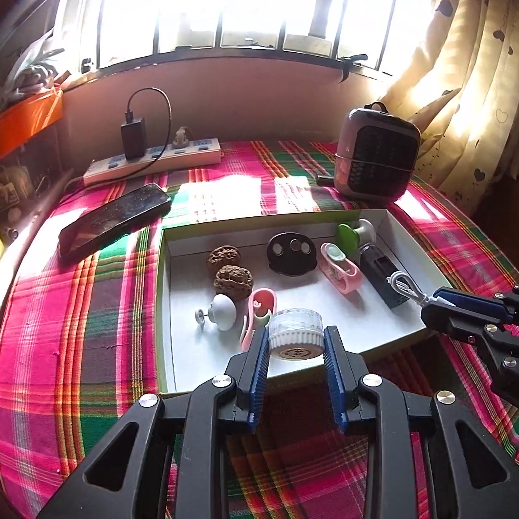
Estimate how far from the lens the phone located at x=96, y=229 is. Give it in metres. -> 0.214 m.
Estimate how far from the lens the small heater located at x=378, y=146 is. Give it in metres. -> 0.278 m.
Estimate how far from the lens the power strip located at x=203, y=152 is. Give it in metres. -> 0.348 m.
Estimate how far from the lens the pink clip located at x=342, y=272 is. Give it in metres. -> 0.204 m.
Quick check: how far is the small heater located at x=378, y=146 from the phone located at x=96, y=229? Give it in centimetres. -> 36.3 cm.
